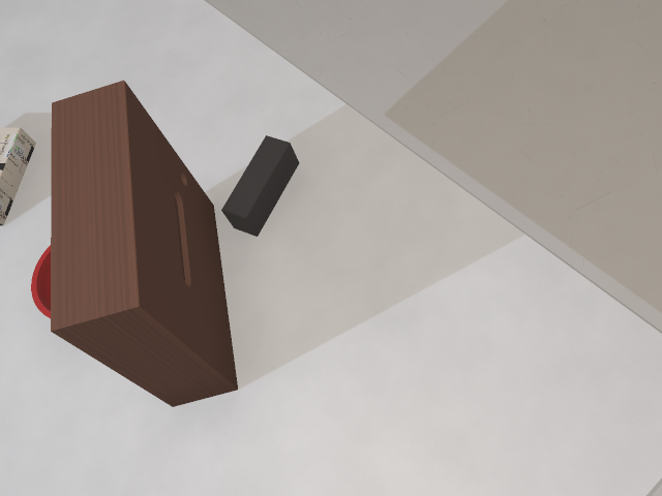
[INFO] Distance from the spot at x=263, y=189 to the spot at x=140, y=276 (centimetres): 16
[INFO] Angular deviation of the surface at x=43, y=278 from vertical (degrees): 3
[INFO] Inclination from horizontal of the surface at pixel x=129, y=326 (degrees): 90
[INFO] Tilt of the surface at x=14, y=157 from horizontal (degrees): 89
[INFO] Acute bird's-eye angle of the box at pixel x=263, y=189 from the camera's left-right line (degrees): 63
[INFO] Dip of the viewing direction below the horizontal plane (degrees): 60
